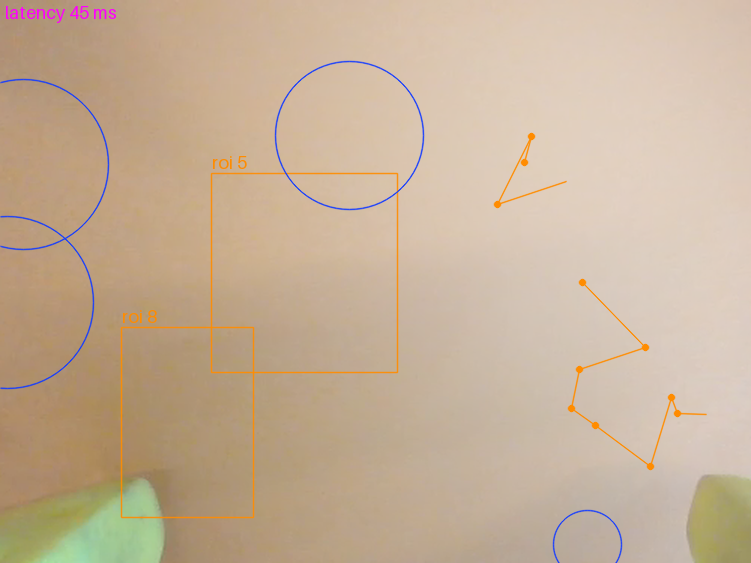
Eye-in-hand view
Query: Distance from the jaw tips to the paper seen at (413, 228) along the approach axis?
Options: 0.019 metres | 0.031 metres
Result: 0.019 metres
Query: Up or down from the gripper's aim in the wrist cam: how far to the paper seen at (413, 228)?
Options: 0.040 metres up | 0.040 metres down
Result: 0.040 metres up
